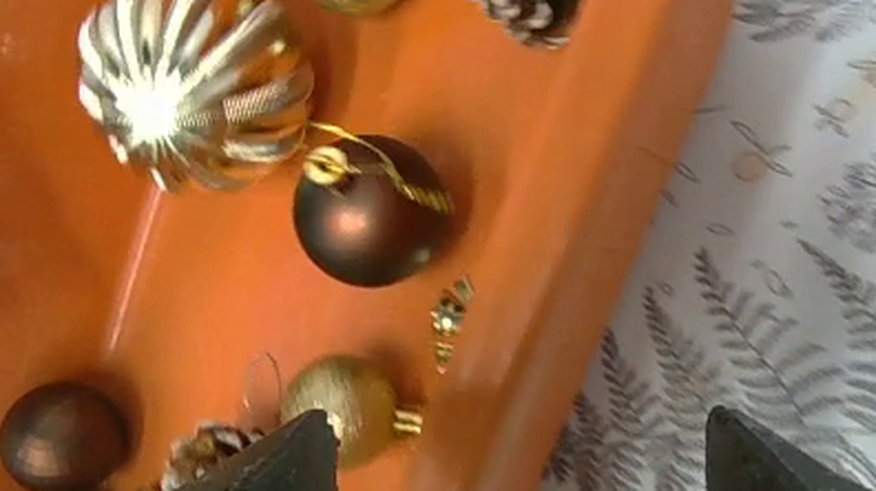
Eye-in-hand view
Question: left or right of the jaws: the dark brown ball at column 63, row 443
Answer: Left.

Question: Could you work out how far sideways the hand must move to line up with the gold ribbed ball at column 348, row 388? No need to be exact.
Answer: 5 centimetres to the left.

